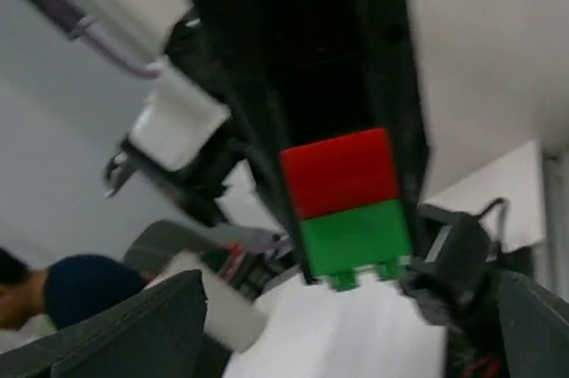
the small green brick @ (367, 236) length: 3.3 cm
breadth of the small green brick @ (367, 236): 1.9 cm
